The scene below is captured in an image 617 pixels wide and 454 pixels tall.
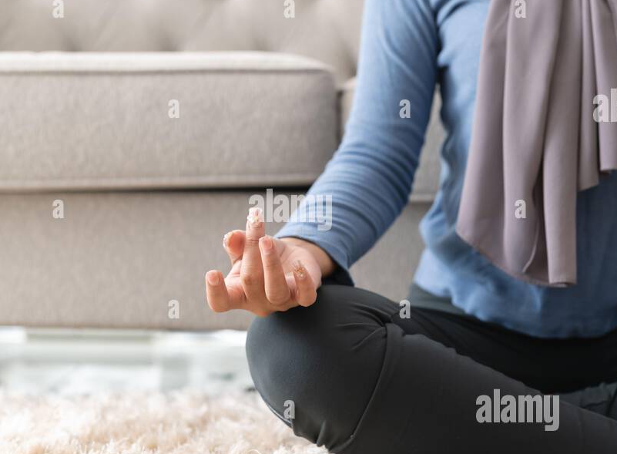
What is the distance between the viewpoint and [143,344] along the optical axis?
4.85 ft

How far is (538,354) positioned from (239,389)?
1.45 ft

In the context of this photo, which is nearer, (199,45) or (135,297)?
(135,297)

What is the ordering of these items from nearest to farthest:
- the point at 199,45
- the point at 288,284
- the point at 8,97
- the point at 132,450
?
the point at 288,284 → the point at 132,450 → the point at 8,97 → the point at 199,45

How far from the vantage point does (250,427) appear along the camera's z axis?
85 cm

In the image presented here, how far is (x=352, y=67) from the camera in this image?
1.56 metres

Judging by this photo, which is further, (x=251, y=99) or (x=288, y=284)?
(x=251, y=99)

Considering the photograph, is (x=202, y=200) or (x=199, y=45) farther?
(x=199, y=45)

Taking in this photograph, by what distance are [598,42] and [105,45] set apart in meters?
1.00

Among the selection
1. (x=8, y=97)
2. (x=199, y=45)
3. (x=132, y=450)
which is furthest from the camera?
(x=199, y=45)

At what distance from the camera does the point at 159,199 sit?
1084mm

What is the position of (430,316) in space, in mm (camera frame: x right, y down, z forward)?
(119, 87, 775)

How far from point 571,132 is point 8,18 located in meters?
1.16

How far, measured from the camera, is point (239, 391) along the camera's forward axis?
105 cm

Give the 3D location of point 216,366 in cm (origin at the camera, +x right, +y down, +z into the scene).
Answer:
(-15, 22, 126)

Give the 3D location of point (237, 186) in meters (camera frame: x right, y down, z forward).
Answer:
(-0.09, -0.05, 1.07)

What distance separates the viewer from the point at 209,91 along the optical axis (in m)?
1.05

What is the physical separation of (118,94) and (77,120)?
0.06 metres

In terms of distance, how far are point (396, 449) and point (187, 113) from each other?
1.83ft

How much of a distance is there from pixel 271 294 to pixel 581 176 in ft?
1.16

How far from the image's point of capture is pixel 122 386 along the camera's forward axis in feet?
3.60

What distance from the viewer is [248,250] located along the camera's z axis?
58 cm

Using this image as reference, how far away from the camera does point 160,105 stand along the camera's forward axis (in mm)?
1035
